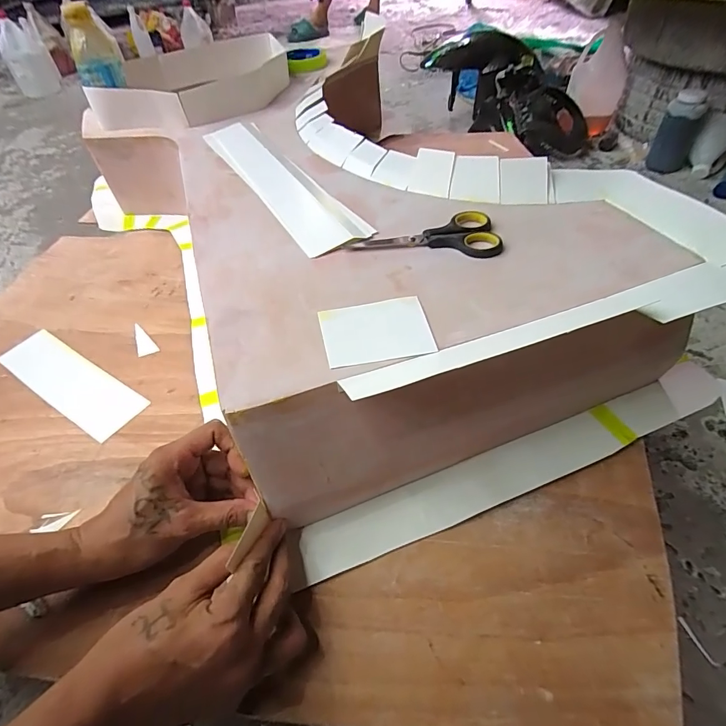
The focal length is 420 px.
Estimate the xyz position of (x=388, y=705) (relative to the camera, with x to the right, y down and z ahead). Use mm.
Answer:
(17, 226, 274)

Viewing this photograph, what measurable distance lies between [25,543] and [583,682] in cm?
38.8

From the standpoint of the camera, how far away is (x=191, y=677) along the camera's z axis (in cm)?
23.3

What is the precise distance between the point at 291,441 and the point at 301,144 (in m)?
0.45

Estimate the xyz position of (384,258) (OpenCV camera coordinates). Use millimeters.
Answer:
(19, -92, 368)

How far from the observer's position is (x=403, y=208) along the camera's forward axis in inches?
16.51

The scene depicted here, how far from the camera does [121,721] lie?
22.1 centimetres

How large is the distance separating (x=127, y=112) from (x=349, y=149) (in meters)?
0.41

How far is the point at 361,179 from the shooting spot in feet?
1.54

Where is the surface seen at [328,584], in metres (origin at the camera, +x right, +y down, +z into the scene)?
(-0.027, 0.172, 0.324)

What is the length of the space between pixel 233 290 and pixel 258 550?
205 mm

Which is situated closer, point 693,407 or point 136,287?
point 693,407

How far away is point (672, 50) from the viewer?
114.5 centimetres

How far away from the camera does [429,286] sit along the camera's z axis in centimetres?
33.8

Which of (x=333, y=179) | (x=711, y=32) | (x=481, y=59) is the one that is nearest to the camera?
(x=333, y=179)

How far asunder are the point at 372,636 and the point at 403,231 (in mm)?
334

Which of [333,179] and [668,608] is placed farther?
[333,179]

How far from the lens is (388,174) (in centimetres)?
46.2

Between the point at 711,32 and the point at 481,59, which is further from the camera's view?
the point at 481,59

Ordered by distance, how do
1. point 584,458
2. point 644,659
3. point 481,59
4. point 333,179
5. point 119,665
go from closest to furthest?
point 119,665
point 644,659
point 584,458
point 333,179
point 481,59

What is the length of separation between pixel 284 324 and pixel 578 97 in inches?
61.67

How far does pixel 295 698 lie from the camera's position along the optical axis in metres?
0.28

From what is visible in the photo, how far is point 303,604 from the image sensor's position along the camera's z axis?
31.6 cm
